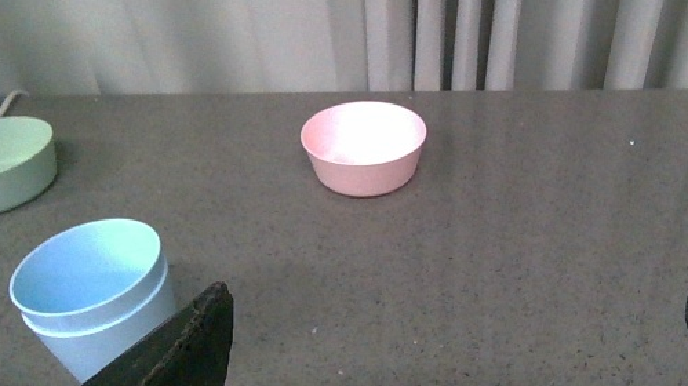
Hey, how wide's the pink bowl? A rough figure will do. roughly 11 centimeters
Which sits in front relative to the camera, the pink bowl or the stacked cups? The stacked cups is closer.
